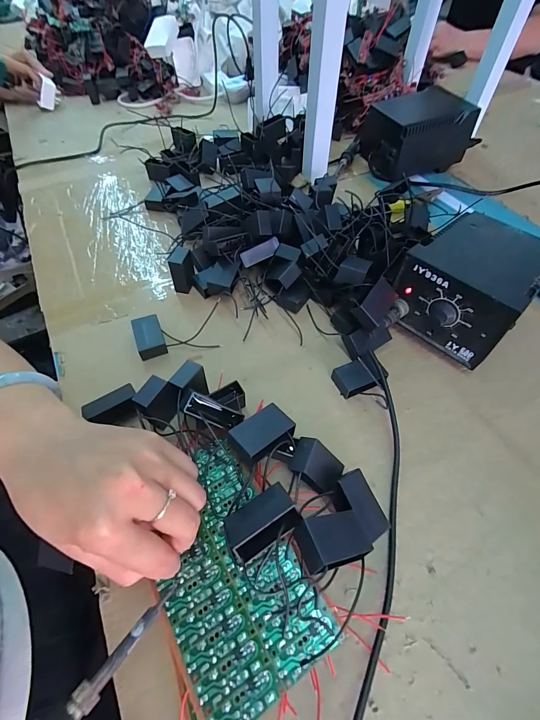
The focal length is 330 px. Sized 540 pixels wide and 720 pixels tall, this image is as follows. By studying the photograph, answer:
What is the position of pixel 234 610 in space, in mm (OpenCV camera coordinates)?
(-23, 163, 215)

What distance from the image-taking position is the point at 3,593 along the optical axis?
281 mm

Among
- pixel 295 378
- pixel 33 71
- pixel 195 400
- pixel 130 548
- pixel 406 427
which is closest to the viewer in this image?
pixel 130 548

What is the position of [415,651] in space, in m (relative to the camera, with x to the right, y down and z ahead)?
(0.098, 0.196, 0.221)

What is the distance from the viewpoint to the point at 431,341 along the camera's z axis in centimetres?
35.3

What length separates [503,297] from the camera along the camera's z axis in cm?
27.9

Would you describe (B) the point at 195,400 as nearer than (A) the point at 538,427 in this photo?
Yes

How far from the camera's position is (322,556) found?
0.657 feet

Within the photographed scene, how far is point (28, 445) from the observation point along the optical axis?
19.6 cm

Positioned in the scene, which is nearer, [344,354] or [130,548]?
[130,548]

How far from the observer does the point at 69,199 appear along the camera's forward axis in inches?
21.14

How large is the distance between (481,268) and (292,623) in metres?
0.32

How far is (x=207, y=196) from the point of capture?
1.493ft

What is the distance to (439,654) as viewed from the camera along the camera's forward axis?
0.22 m

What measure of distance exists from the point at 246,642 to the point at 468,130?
736 mm

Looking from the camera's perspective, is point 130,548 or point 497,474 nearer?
point 130,548

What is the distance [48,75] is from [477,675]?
1.18m

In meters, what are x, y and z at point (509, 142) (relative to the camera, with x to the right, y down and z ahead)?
(0.492, -0.446, 0.677)

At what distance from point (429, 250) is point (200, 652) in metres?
0.37

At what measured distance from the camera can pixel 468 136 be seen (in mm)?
555

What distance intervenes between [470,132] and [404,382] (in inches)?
19.44

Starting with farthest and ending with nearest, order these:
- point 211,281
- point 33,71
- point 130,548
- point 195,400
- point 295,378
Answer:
point 33,71 > point 211,281 > point 295,378 > point 195,400 > point 130,548

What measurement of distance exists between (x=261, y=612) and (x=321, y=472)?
9.9cm
